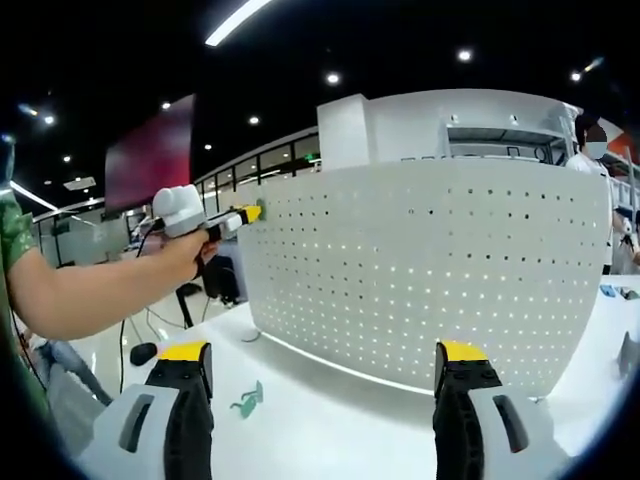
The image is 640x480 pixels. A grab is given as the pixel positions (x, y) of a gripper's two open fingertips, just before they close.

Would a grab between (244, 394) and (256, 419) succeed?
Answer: Yes

